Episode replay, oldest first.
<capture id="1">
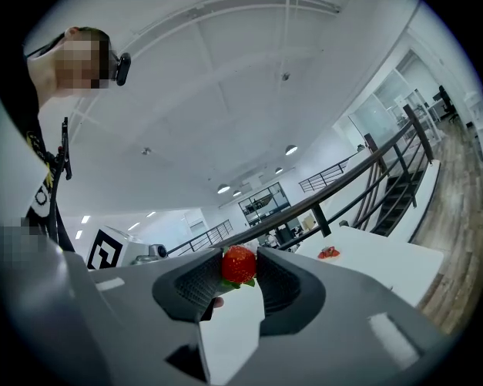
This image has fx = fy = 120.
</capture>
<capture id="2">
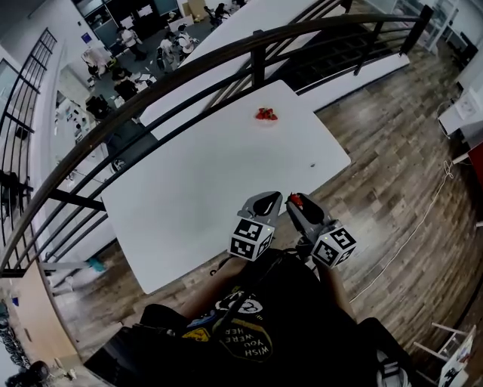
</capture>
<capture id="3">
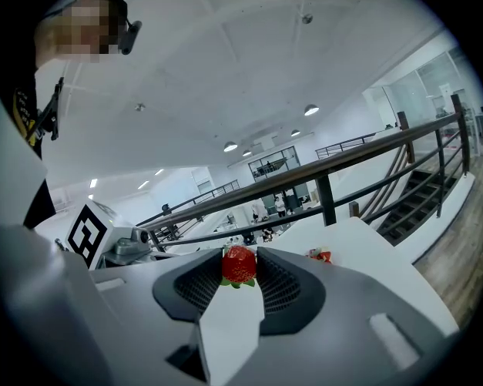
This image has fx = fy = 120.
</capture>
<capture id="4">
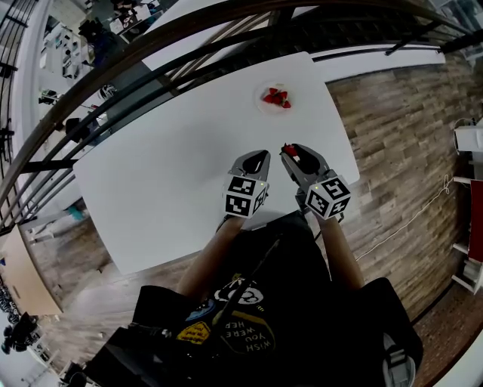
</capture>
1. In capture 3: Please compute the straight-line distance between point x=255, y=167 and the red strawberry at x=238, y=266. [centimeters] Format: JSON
{"result_cm": 772}
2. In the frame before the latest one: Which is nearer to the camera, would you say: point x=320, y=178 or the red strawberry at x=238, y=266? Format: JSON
{"result": "red strawberry at x=238, y=266"}
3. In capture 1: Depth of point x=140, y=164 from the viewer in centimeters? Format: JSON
{"result_cm": 248}
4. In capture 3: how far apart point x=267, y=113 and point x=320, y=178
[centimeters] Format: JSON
{"result_cm": 476}
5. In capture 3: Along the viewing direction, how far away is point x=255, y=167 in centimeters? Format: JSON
{"result_cm": 756}
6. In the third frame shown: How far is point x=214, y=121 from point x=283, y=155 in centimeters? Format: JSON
{"result_cm": 510}
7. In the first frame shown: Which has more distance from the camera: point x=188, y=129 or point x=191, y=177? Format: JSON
{"result": "point x=191, y=177"}
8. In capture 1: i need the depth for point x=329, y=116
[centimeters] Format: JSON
{"result_cm": 285}
